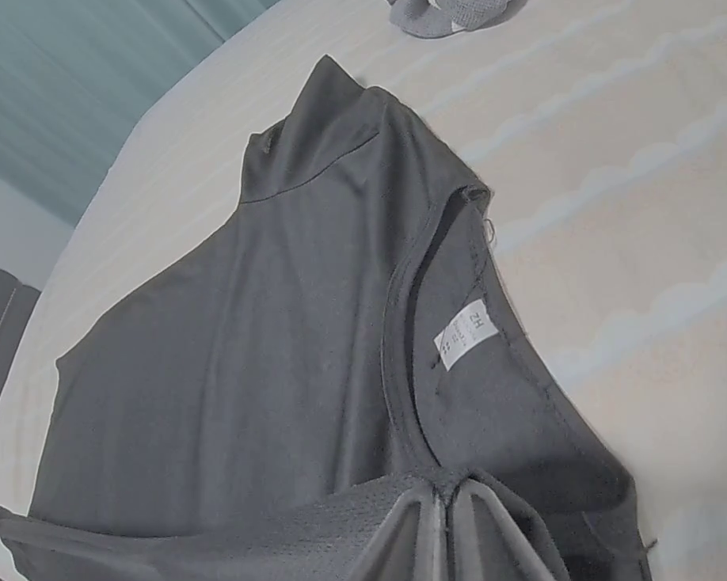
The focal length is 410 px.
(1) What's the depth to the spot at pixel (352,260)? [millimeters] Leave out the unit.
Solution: 255
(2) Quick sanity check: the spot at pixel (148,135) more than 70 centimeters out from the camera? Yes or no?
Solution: yes
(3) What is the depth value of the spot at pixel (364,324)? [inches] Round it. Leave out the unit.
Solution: 9
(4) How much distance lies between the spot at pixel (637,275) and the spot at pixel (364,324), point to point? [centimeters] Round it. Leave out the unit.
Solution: 14
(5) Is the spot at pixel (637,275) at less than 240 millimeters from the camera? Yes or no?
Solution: yes
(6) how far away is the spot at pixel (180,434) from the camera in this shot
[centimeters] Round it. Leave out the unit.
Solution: 29
